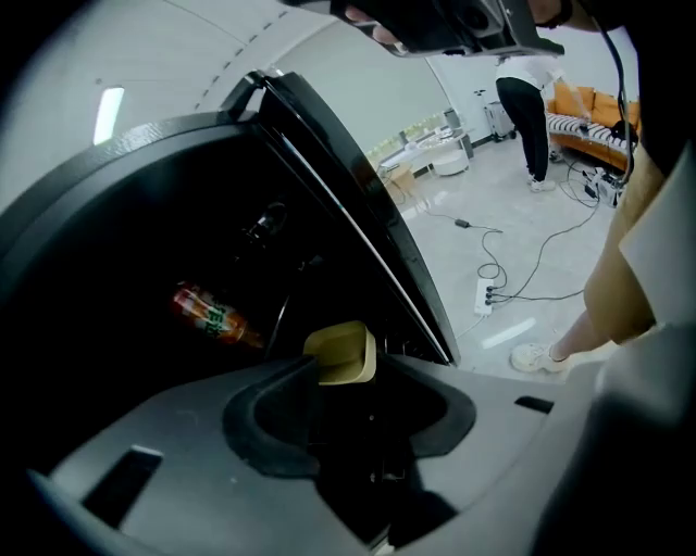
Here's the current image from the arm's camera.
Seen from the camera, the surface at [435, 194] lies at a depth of 200 cm.
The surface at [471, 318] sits 90 cm from the camera.
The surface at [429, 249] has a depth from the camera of 151 cm.
